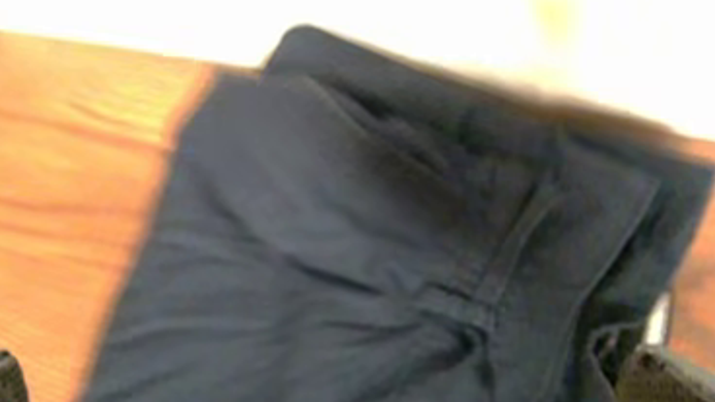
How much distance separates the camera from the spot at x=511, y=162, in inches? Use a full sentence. The camera sees the spot at x=511, y=162 at a depth of 12.2 in.
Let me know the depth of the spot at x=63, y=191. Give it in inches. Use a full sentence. In camera coordinates, the spot at x=63, y=191 has a depth of 16.7 in.
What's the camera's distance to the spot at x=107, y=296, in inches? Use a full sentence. The spot at x=107, y=296 has a depth from the camera of 15.4 in.
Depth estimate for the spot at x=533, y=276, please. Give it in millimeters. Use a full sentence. The estimated depth of the spot at x=533, y=276 from the camera is 288 mm.
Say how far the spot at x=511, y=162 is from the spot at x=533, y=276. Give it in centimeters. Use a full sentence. Measured in 3D, the distance from the spot at x=511, y=162 to the spot at x=533, y=276 is 5.7 cm.
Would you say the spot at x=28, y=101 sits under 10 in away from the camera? Nope.
